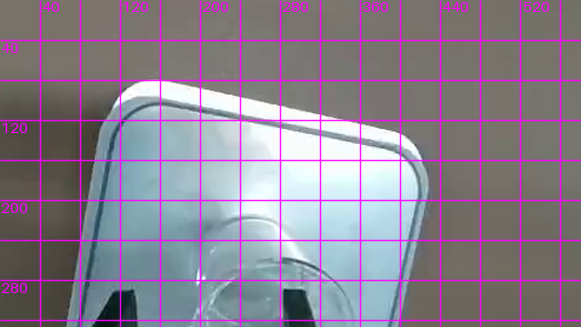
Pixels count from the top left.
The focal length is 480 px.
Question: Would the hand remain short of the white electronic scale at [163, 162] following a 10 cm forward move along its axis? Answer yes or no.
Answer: no

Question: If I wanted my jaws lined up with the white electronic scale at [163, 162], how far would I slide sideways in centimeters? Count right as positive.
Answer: -2.3

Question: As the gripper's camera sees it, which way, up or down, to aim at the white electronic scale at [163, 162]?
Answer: up

